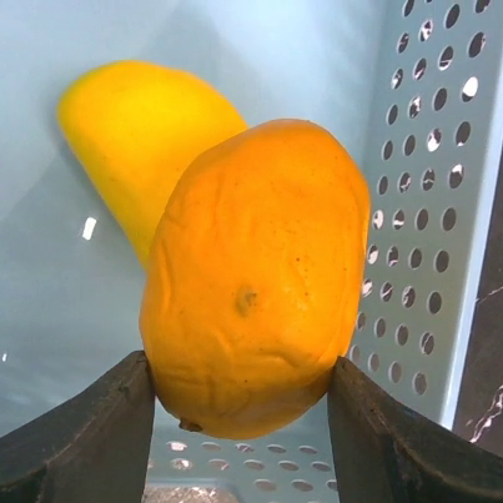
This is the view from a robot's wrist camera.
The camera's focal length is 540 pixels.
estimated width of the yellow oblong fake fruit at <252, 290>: 2.0 inches.
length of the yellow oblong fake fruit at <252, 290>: 3.2 inches.
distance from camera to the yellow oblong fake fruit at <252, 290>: 4.7 inches.
